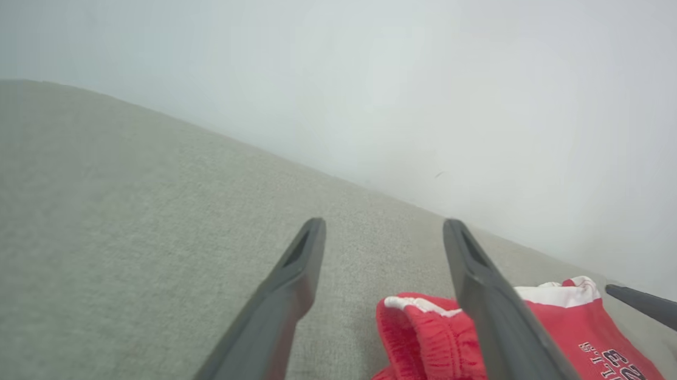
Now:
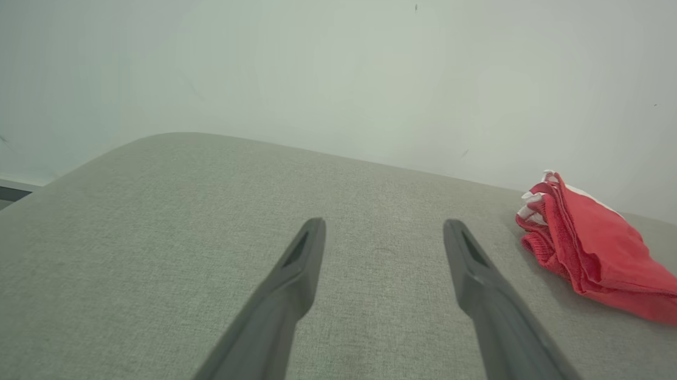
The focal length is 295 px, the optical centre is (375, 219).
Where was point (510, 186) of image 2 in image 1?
[478, 221]
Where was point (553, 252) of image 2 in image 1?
hidden
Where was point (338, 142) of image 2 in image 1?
[288, 135]
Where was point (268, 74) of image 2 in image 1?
[204, 26]
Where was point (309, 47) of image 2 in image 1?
[266, 2]
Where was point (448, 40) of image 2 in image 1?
[445, 40]
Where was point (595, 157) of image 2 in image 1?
[569, 205]
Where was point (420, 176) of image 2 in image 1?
[384, 211]
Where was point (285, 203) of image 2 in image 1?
[156, 251]
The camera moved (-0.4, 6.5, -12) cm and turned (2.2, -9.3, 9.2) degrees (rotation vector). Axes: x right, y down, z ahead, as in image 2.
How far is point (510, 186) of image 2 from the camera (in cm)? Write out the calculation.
Same point in image 1: (478, 221)
Lens distortion: small
With the camera's turn undone = (478, 221) rotated by (-2.2, 9.3, -9.2) degrees = (535, 211)
Parallax in x = 535 - 510 = 25 px
Pixels from centre = 535 - 375 = 160 px
Depth = (focal length · move right - pixels from centre · move ahead) / parallax = (295 · (-0.4) - 160 · (-12)) / 25 = (-118 - (-1920)) / 25 = 1802 / 25 = 72.1 cm
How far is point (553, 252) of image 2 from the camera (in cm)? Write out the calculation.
Same point in image 1: hidden, so can't triangulate
Depth by eye ≈ 29.7 cm
